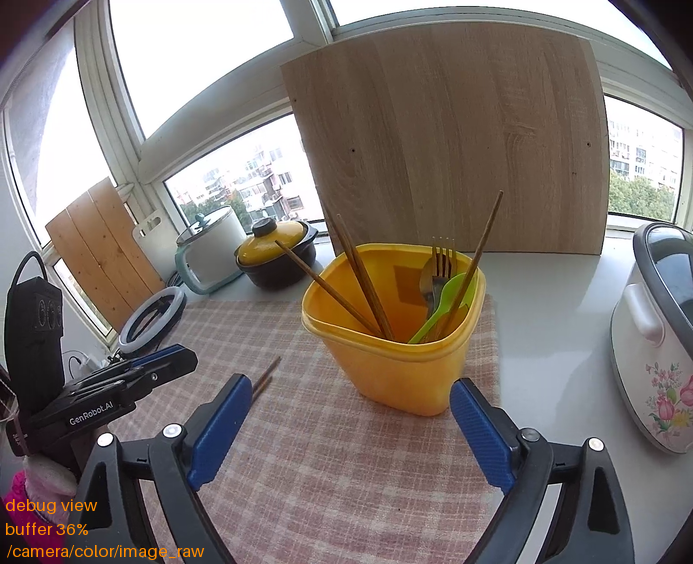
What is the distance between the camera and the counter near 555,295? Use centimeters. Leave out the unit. 31.5
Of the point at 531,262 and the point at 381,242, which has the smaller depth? point at 531,262
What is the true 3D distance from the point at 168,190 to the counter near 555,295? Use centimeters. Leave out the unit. 106.2
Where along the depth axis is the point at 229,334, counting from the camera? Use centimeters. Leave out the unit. 46.0
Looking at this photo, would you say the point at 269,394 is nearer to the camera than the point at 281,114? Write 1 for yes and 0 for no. 1
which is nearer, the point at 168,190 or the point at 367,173 point at 367,173
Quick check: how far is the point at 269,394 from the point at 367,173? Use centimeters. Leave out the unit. 38.2
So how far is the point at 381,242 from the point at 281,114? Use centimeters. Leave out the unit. 35.3
